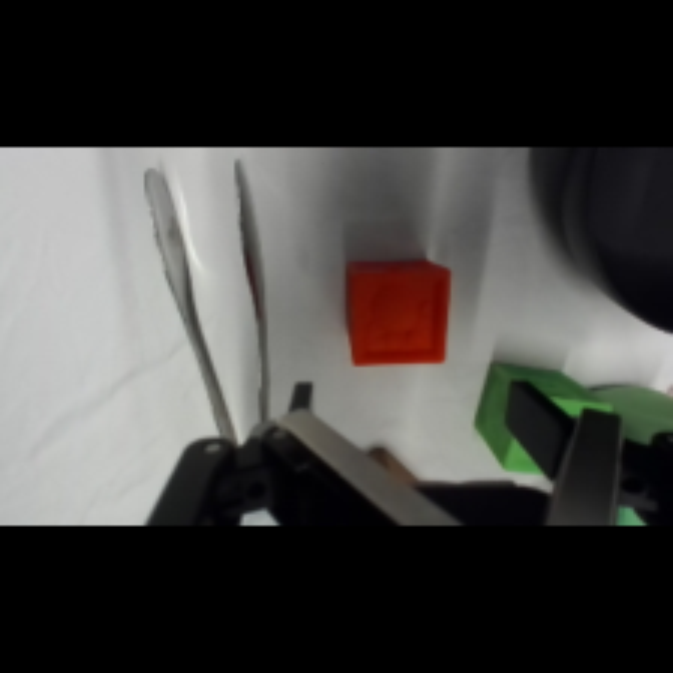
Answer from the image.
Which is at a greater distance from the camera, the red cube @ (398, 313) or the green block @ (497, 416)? The green block.
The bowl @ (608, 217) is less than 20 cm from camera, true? No.
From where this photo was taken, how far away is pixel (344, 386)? 27.5 cm.
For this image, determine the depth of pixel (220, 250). 24.4 cm.
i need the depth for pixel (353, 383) 27.5 cm.
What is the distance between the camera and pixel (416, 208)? 23.9 cm.
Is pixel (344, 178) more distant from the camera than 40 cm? No.
